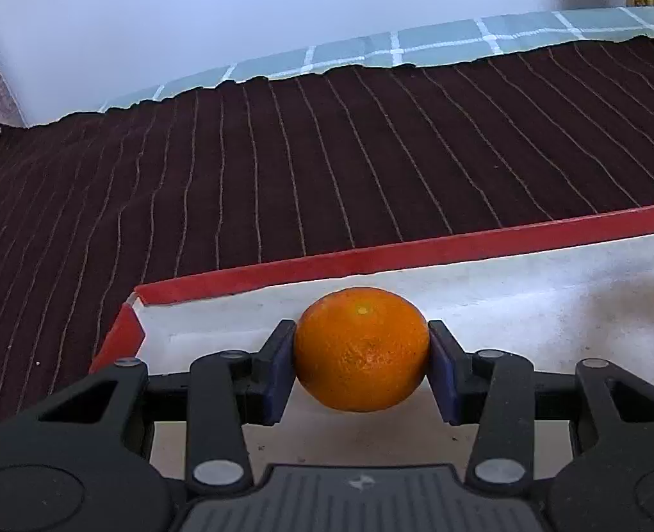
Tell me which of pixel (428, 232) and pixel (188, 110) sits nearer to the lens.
pixel (428, 232)
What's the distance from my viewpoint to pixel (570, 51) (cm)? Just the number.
33.0
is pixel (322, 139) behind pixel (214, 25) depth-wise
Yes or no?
No.
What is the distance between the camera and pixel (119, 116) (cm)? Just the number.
46.2
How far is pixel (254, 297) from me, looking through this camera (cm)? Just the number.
19.9
